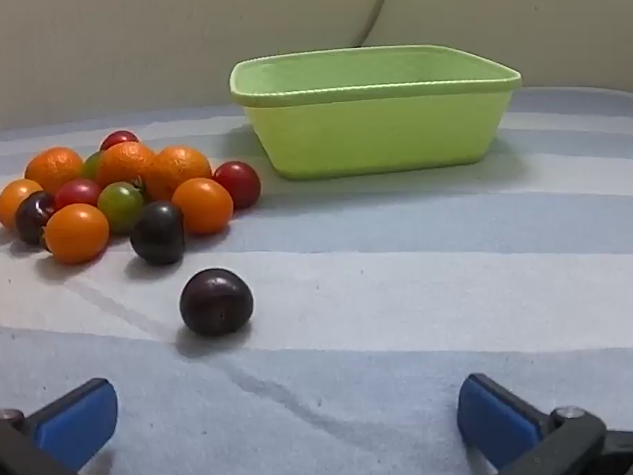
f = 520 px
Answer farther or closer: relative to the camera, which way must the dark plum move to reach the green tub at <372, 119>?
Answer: farther
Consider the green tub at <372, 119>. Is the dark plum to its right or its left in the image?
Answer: left
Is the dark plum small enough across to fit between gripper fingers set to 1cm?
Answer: No
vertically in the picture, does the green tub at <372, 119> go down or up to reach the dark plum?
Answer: down
